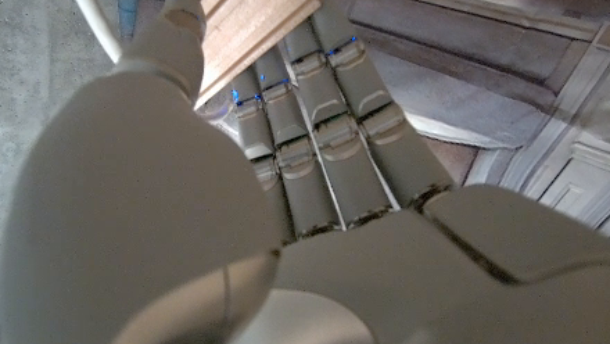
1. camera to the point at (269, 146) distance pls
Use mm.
Its depth is about 123 mm.
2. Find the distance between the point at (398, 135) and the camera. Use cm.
Depth: 10.5 cm.
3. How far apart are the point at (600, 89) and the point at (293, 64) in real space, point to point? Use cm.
About 41.5 cm, straight-line.
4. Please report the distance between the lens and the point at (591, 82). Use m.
0.383 m, roughly.
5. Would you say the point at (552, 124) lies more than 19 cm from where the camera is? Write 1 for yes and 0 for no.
1
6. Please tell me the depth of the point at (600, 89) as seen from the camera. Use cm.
It's 38.0 cm away.
